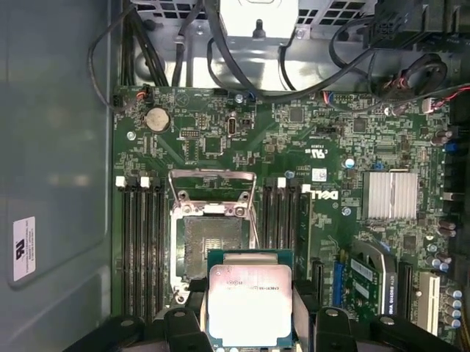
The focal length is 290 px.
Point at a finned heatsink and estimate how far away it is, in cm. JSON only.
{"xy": [391, 195], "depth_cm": 25.8}
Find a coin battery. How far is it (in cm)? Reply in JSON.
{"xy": [156, 118], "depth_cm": 25.3}
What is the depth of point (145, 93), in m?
0.242
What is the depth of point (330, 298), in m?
0.269
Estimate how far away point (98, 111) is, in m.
0.233
